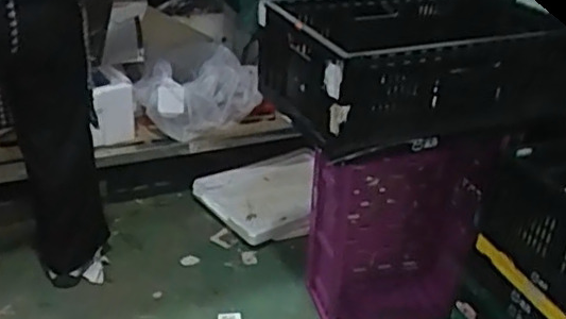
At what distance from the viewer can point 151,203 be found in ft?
7.093

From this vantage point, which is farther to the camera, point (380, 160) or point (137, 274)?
point (137, 274)

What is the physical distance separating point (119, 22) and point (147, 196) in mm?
594

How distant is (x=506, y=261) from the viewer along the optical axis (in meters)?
1.354

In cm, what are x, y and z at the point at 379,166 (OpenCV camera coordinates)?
(24.6, 1.8, 167.3)

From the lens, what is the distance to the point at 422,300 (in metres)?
1.785

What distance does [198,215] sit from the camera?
211.6 centimetres

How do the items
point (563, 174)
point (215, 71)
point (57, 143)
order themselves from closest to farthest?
point (563, 174) < point (57, 143) < point (215, 71)

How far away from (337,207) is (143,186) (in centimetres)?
87.5

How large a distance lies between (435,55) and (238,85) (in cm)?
102.2

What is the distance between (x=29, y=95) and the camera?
159.4 centimetres

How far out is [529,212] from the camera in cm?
157.1

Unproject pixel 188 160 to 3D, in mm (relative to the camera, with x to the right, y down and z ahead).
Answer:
(-317, 2, 2185)

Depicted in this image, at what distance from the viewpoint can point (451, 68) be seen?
124.4 cm

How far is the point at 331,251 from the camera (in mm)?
1620

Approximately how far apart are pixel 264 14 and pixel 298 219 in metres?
0.819

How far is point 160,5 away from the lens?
2.325m

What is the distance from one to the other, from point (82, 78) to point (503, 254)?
3.489ft

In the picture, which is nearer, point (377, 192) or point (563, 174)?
point (563, 174)

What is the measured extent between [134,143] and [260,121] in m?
0.415

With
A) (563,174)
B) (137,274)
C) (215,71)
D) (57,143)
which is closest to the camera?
(563,174)

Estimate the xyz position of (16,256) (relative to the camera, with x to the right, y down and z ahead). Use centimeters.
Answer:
(-76.9, 28.0, 187.3)

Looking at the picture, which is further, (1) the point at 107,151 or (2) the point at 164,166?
(2) the point at 164,166
